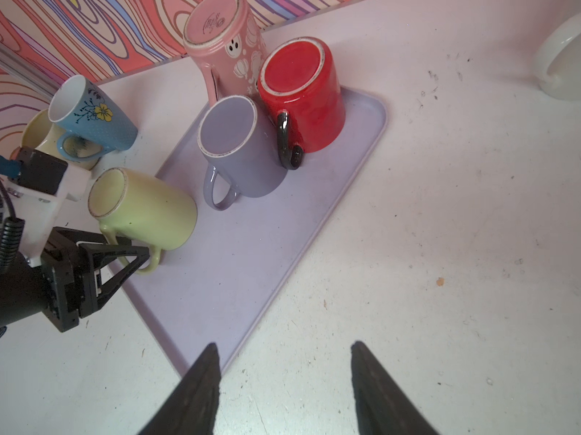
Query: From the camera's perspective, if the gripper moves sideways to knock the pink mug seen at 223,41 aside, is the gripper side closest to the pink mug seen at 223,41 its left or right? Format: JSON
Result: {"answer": "left"}
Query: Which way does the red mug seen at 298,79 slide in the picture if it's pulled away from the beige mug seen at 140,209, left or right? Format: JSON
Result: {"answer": "right"}
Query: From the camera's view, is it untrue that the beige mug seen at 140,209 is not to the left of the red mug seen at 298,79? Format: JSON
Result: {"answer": "yes"}
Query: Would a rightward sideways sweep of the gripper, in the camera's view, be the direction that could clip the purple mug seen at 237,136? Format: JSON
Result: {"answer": "no"}
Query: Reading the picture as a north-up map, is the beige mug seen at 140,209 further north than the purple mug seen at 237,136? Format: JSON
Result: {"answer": "no"}
